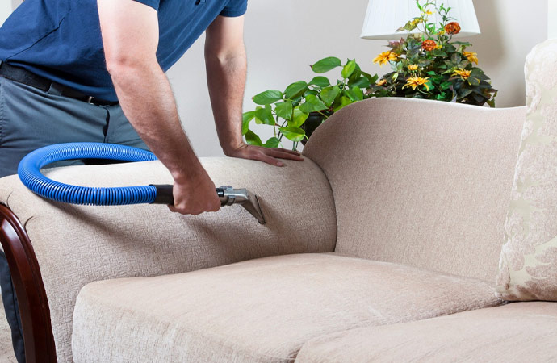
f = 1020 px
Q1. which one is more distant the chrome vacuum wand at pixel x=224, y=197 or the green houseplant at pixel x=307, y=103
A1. The green houseplant is farther.

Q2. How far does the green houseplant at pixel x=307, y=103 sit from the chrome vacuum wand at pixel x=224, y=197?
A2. ~871 millimetres

